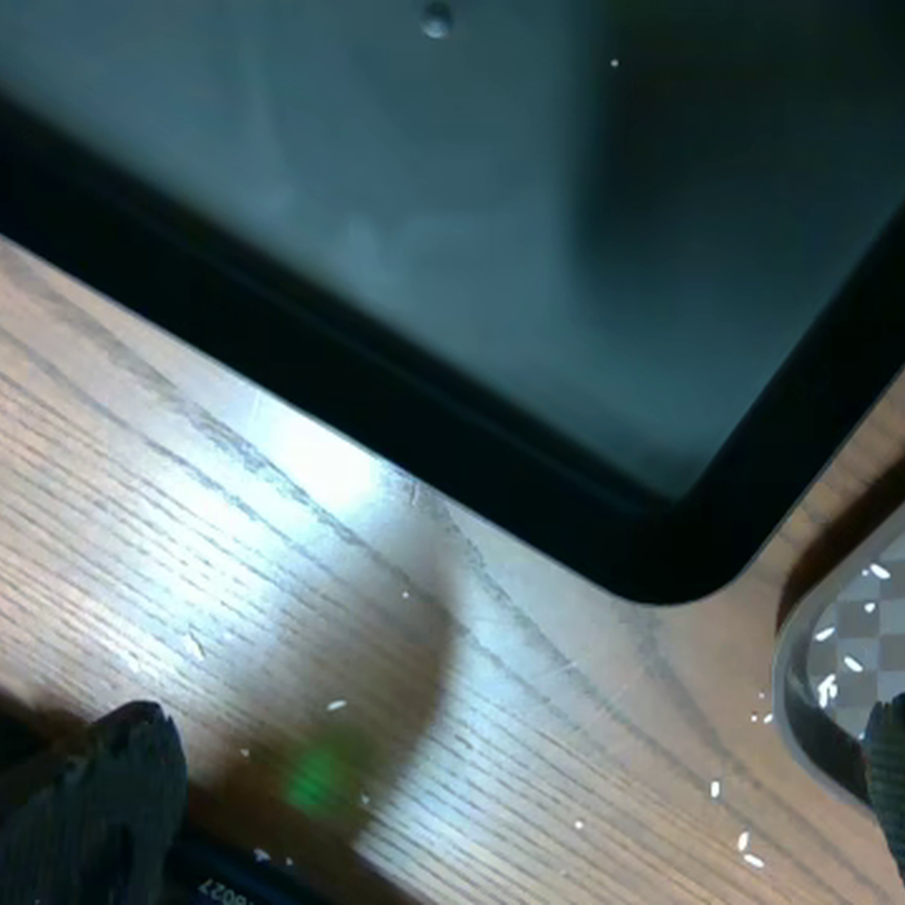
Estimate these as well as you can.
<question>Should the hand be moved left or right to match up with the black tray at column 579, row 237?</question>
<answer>right</answer>
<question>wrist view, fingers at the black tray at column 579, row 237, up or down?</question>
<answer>up</answer>
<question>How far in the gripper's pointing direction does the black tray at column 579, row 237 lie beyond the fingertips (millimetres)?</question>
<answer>148</answer>
